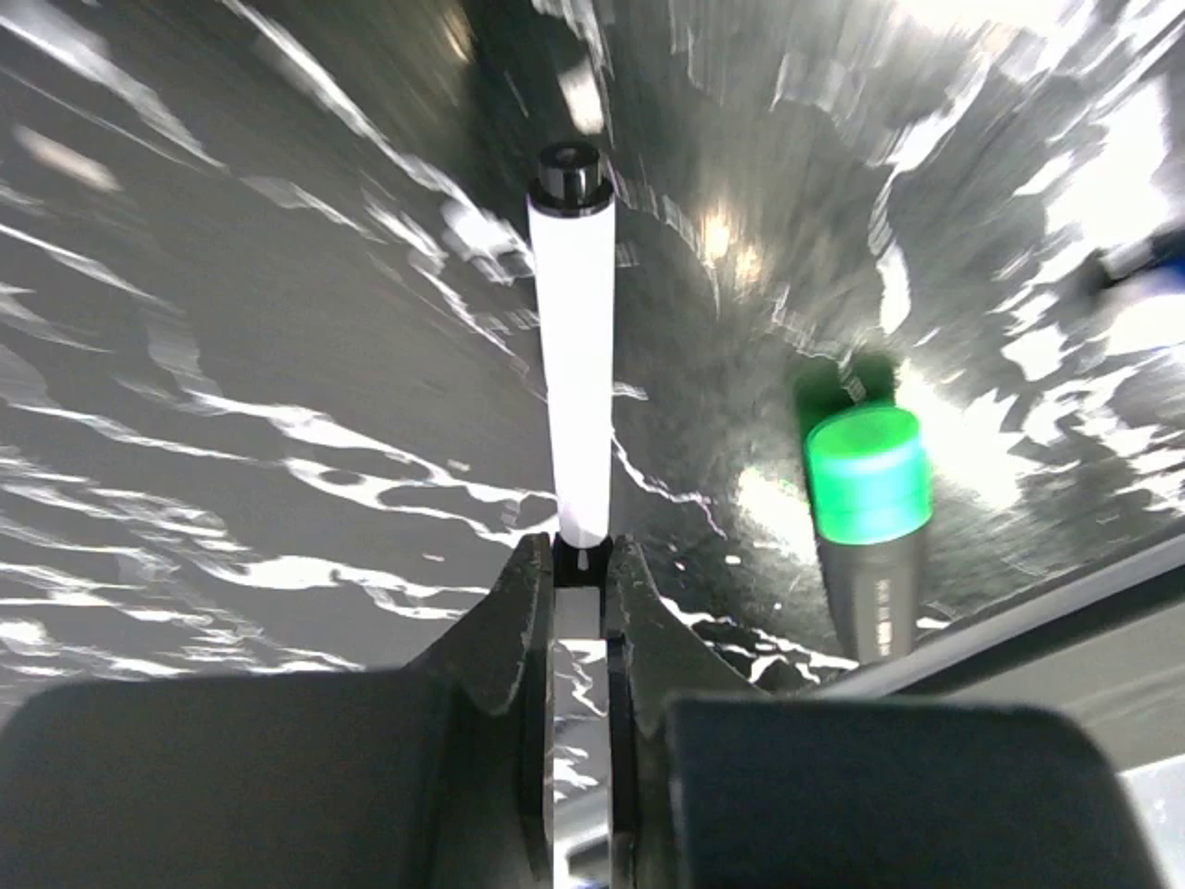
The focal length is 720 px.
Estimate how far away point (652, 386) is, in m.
0.162
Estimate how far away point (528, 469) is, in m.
0.181
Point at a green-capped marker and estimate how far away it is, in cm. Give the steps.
Position in the image: (865, 454)
Edge pixels: (818, 540), (925, 525)
Apparent span = √((925 − 818)² + (540 − 525)²) = 108 px
True span ≈ 2.5 cm
Depth = focal length × true span ÷ apparent span = 720 × 2.5 ÷ 108 = 16.7 cm
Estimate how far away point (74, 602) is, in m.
0.221
